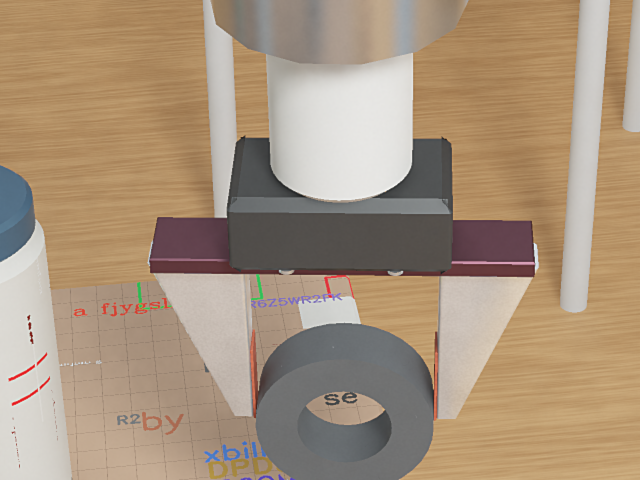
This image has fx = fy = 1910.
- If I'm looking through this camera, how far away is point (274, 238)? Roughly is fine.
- 0.59 metres.
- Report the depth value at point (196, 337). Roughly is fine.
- 0.63 metres.
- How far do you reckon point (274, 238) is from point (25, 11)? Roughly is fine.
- 2.04 metres.
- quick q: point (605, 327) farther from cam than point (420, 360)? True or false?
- True.
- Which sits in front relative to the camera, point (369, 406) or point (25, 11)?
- Point (369, 406).
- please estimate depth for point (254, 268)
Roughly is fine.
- 0.60 metres.
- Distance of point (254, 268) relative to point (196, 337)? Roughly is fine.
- 0.05 metres.
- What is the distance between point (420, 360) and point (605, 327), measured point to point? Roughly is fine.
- 1.34 metres.
